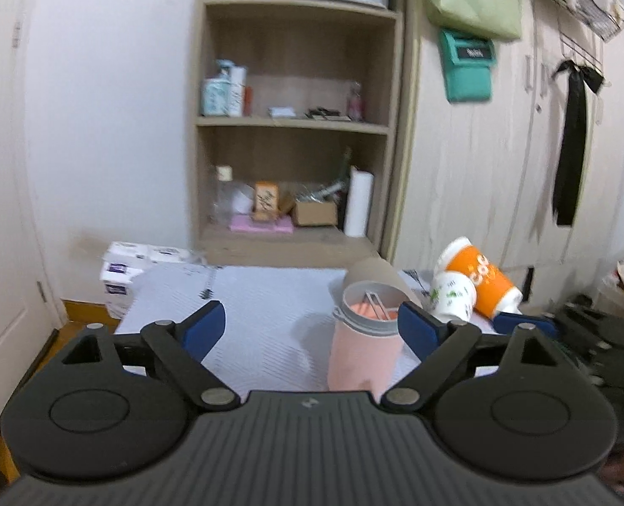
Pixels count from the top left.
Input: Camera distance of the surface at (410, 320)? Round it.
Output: 5 inches
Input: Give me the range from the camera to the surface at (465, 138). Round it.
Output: 26 inches
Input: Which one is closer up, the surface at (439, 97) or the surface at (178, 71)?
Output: the surface at (439, 97)
